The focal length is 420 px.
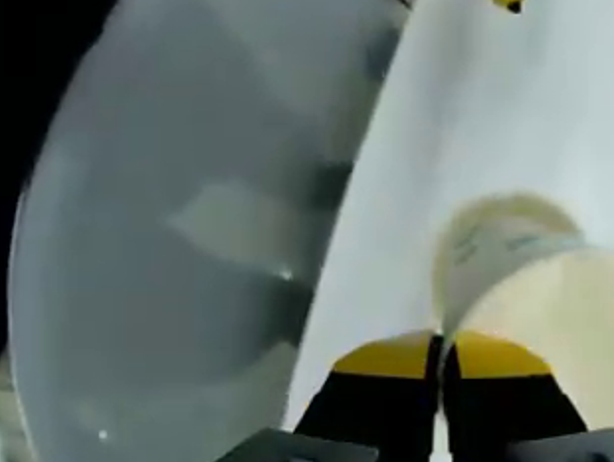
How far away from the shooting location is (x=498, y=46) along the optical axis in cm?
26.5

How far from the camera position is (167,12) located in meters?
0.20

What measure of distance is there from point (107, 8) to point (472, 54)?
249 millimetres

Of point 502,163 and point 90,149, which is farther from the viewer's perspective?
point 502,163

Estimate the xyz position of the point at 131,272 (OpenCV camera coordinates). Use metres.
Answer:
(-0.114, 0.030, 0.255)

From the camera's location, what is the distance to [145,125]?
225mm

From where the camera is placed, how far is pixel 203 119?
9.71 inches

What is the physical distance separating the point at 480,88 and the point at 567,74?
6.9 centimetres

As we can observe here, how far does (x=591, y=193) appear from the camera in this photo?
23.6 centimetres

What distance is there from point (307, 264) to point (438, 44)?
198 mm

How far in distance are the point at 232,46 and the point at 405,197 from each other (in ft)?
0.49

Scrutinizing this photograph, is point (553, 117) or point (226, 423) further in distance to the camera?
point (226, 423)

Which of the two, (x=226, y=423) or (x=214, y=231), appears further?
(x=226, y=423)

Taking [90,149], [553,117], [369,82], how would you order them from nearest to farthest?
[90,149] < [553,117] < [369,82]

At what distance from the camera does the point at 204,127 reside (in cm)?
25.0

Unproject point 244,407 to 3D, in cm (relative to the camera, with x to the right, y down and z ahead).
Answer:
(-6.2, 15.2, 34.2)

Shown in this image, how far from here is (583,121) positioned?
241mm

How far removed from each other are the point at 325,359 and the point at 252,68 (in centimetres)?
19.7

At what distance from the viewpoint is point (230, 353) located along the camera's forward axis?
0.32m

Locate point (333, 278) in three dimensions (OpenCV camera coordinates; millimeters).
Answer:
(17, 33, 290)

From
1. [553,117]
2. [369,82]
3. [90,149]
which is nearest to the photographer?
[90,149]

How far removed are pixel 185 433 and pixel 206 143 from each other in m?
0.24

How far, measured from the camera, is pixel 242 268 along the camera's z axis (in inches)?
12.13
